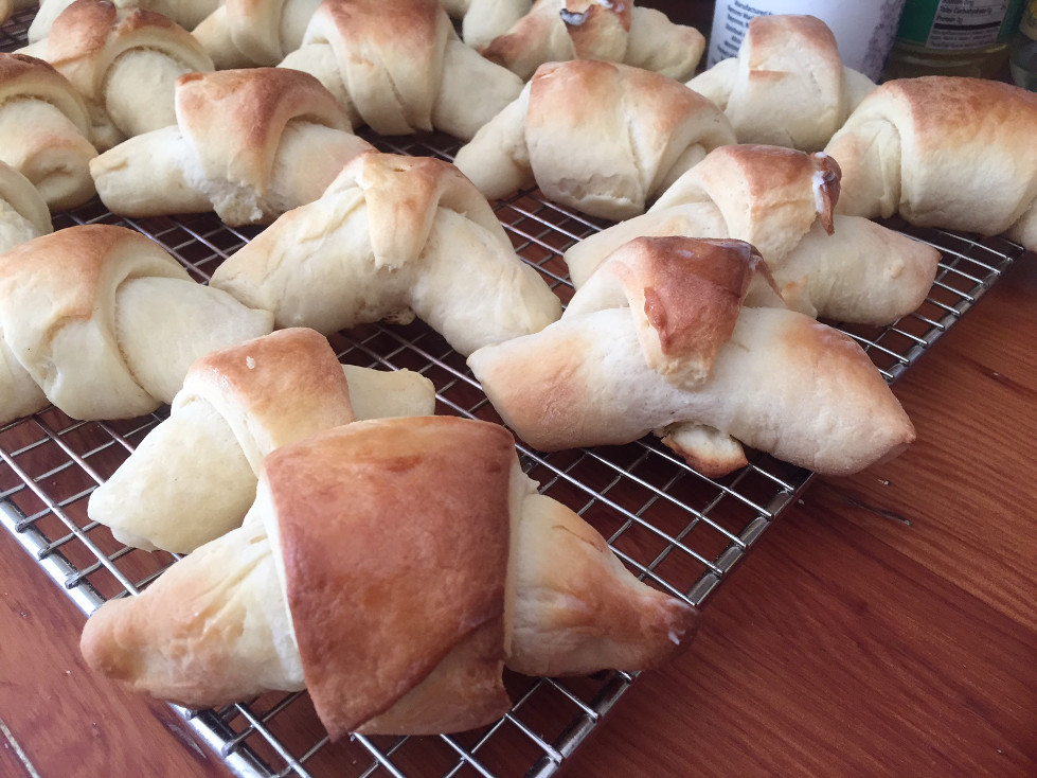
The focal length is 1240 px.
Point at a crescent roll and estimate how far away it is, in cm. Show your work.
Position in the image: (390, 586)
Edge pixels: (89, 620), (691, 607)
Span in the image = sqrt((691 - 89)^2 + (620 - 607)^2) = 602 px
True span: about 12.2 cm
Distance = focal length * true span / span in the image = 1240 * 12.2 / 602 = 25.1 cm
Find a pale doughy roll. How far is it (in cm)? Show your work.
Position in the image: (784, 233)
Edge pixels: (577, 243), (933, 275)
Span in the image = sqrt((933 - 577)^2 + (275 - 243)^2) = 357 px
True span: about 9.9 cm
Distance = focal length * true span / span in the image = 1240 * 9.9 / 357 = 34.4 cm
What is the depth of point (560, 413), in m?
0.311
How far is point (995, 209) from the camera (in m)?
0.373
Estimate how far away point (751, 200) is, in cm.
33.4
